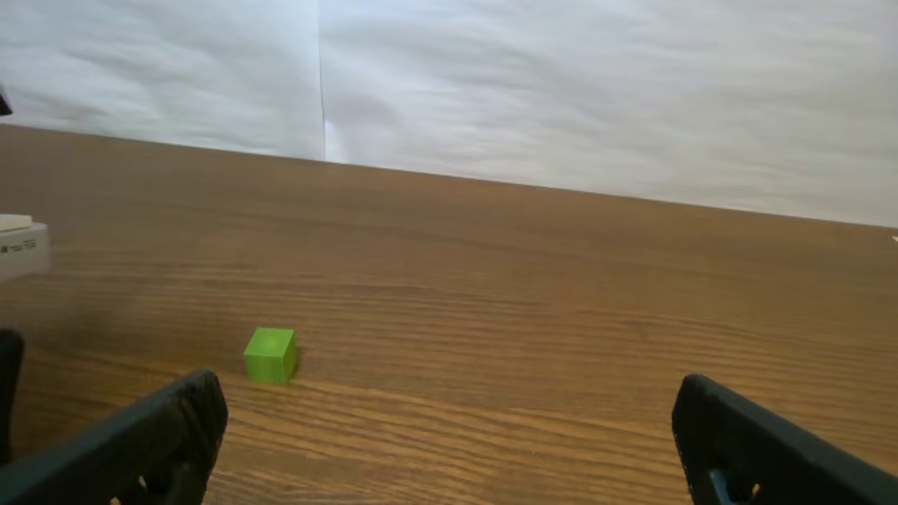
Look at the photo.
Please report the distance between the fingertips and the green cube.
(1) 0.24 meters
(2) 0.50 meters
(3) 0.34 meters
(1)
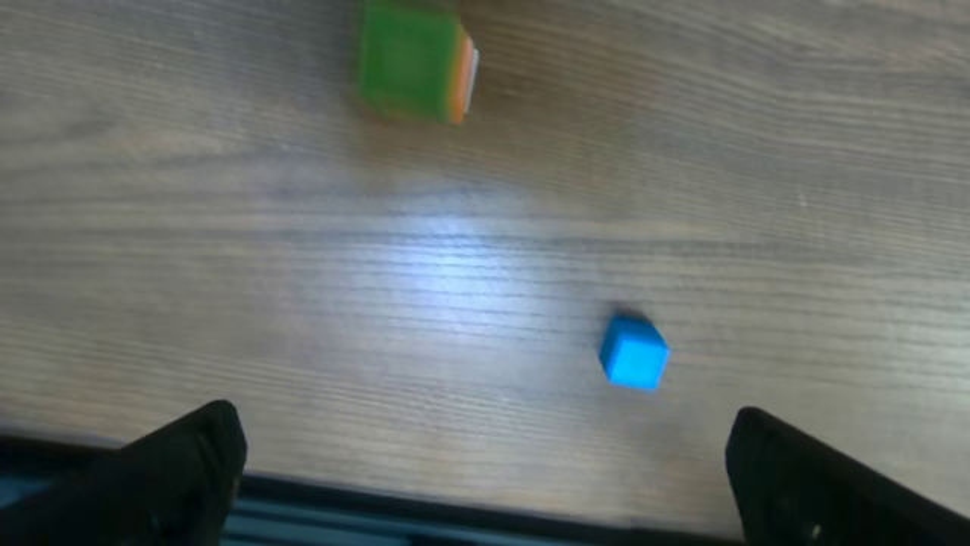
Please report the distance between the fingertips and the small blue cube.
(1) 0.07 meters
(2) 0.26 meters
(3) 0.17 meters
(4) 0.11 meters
(3)
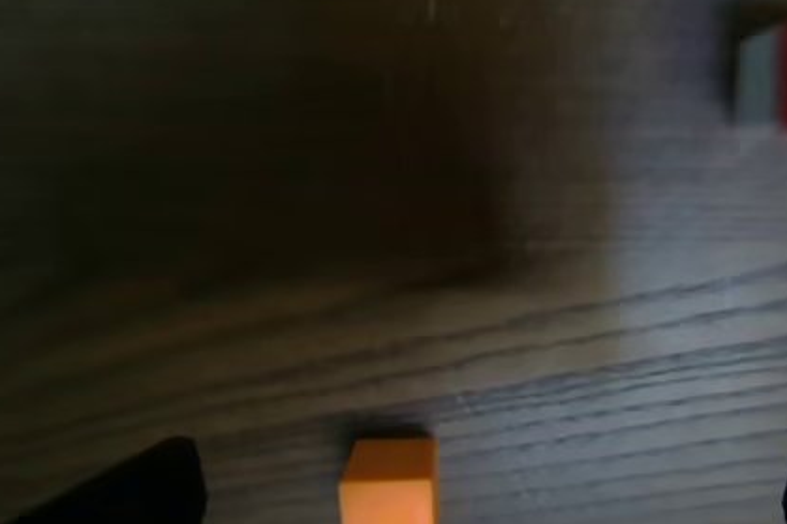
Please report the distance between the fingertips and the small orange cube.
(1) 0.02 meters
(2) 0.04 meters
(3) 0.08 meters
(3)
